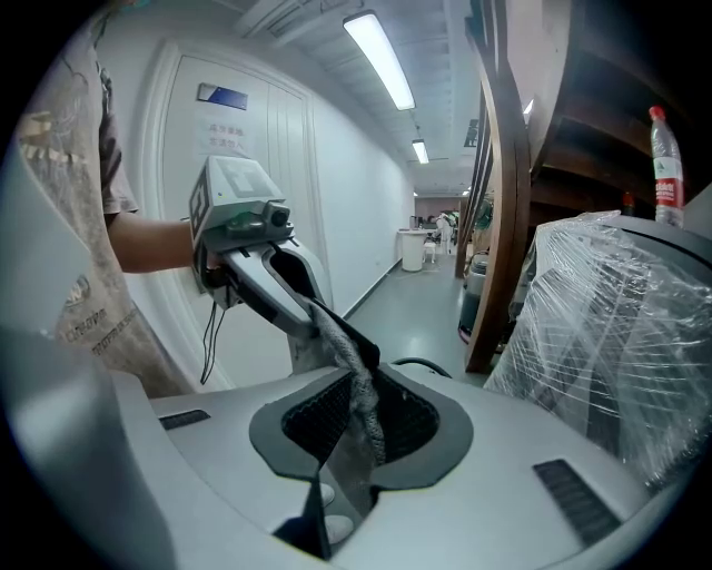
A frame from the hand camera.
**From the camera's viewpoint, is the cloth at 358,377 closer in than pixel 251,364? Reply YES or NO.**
YES

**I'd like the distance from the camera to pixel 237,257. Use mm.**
122mm.

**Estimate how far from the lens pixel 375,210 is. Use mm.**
Estimated at 2247mm.

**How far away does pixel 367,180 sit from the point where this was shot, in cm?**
195.7cm, roughly.

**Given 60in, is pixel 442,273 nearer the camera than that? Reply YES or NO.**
NO

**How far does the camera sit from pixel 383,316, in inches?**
Close to 70.7in.

